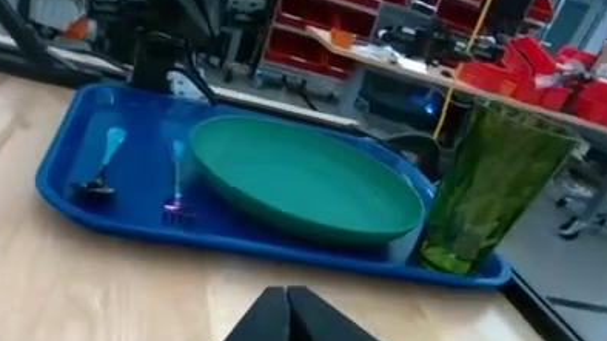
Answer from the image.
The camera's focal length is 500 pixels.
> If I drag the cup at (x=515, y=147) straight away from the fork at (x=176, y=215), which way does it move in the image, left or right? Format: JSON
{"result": "right"}
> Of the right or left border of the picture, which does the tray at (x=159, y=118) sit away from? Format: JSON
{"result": "right"}
